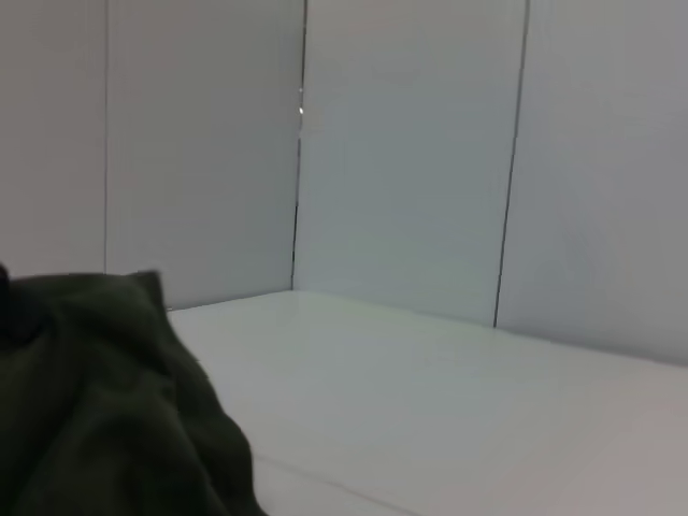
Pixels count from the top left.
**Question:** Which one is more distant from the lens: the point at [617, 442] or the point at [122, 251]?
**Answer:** point at [122, 251]

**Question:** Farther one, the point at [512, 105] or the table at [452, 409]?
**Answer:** point at [512, 105]

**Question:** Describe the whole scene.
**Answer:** A plain, pale surface stretches across the view, with light grey upright panels behind it that meet at a corner and have narrow dark gaps between them. A dark, blurry shape that looks like fabric fills the lower left. Nothing can be seen resting on the open part of the surface.

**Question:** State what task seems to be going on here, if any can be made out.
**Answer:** No clear task is visible.

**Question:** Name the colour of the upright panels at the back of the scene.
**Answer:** The panels are a pale grey or off-white.

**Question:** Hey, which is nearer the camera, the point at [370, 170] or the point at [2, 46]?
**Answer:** point at [2, 46]

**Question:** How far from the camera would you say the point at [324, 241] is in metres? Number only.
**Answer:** 1.177

